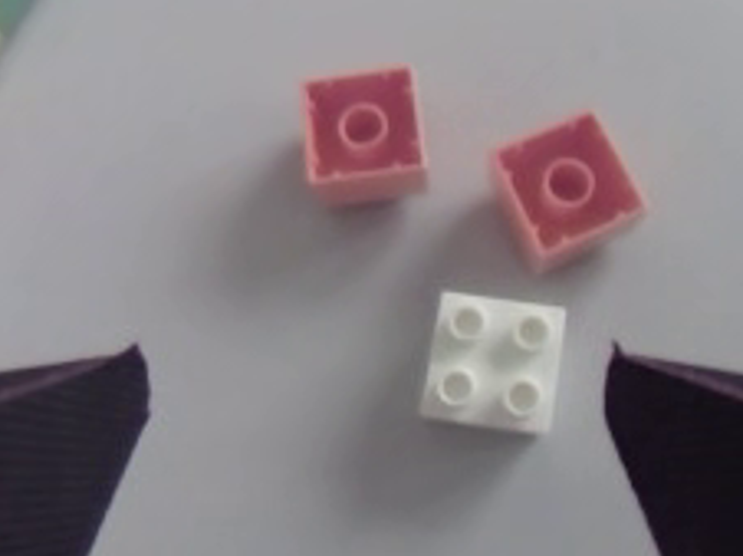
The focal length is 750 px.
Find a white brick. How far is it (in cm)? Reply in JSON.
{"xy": [498, 356], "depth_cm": 17.5}
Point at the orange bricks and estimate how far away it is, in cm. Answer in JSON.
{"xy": [363, 136], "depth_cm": 20.7}
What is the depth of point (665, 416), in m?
0.087
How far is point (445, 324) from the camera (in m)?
0.179
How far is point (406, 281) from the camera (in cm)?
20.5
